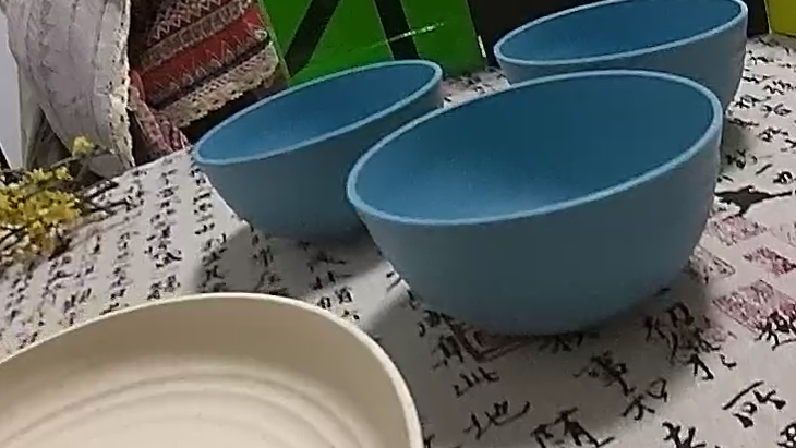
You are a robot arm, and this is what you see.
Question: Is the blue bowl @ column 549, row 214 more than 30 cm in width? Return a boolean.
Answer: false

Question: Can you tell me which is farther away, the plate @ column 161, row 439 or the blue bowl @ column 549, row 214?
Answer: Comparing the blue bowl @ column 549, row 214 and the plate @ column 161, row 439, the more distant object is the blue bowl.

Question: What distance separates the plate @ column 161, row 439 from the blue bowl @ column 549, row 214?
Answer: A straight line from the plate @ column 161, row 439 to the blue bowl @ column 549, row 214 would be 5.3 in long.

